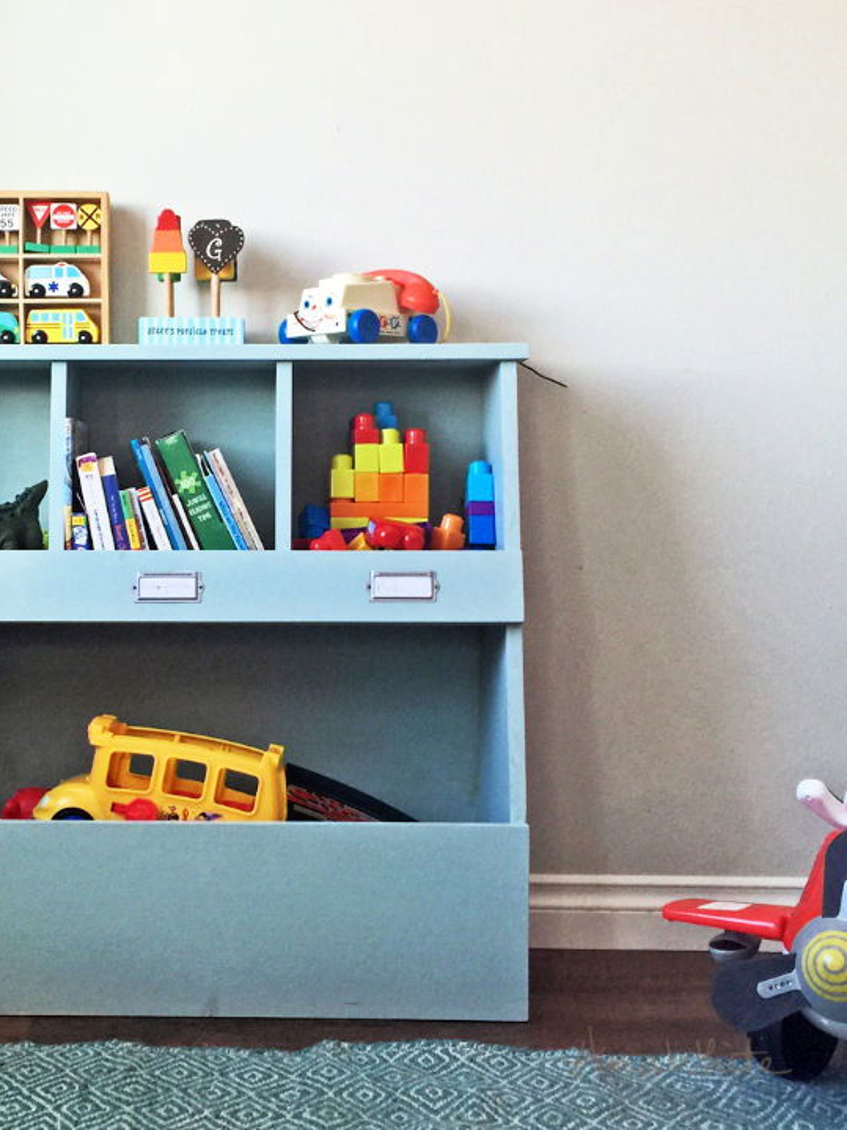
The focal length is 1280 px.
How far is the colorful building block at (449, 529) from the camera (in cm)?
190.9
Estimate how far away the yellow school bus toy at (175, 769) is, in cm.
190.6
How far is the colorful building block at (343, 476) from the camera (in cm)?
196.7
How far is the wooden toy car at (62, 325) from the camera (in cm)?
204.1
